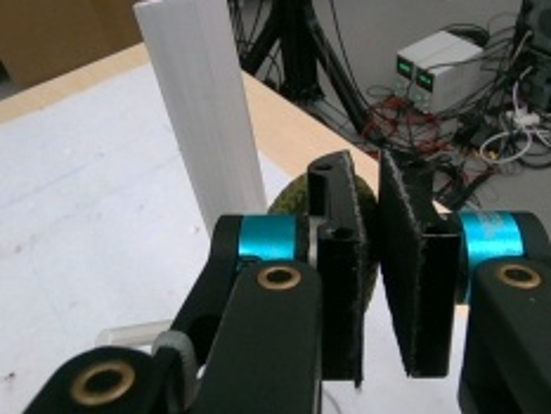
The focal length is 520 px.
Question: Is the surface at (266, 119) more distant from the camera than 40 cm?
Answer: yes

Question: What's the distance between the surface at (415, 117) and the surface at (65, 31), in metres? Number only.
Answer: 1.285

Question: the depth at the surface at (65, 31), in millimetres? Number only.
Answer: 1871

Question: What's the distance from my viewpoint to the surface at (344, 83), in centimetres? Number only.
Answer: 142.9

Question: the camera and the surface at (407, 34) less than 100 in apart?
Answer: yes

